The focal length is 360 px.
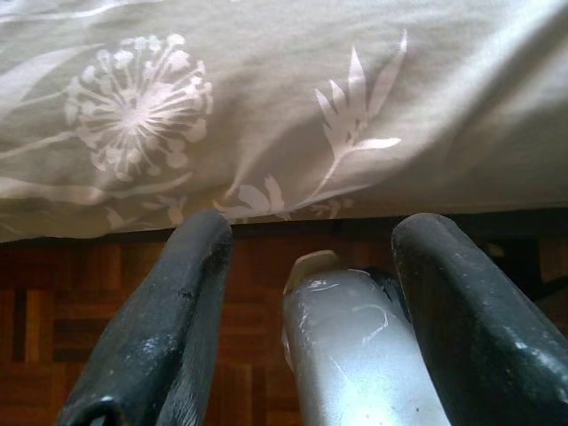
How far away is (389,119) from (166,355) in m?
0.15

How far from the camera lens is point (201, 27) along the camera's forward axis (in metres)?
0.17

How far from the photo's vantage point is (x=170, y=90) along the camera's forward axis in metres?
0.18

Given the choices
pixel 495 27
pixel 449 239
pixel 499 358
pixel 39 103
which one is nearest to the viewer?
pixel 499 358

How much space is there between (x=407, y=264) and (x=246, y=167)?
11.7cm

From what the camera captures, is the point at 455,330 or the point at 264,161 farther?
the point at 264,161

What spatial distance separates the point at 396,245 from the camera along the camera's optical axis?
0.336ft

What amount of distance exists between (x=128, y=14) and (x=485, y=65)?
0.564 feet

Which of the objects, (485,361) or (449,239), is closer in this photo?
(485,361)

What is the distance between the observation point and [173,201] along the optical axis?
0.700ft

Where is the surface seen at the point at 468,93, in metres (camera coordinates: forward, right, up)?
(0.162, 0.083, 0.055)

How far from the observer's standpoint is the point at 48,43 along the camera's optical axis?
176mm

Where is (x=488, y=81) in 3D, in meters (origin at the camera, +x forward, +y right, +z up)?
(0.160, 0.092, 0.060)

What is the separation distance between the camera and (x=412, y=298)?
0.09 metres

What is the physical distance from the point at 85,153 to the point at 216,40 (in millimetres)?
91

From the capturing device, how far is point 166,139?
0.18m

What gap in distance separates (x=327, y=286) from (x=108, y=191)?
156mm

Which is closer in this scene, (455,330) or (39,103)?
(455,330)

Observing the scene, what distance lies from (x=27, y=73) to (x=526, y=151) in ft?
0.83

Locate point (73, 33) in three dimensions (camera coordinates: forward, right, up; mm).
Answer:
(175, -106, 89)

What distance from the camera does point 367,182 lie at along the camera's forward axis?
0.19m

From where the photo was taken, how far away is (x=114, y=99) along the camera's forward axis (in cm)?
17.7

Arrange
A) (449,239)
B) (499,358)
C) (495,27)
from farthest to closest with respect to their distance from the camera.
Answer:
(495,27)
(449,239)
(499,358)
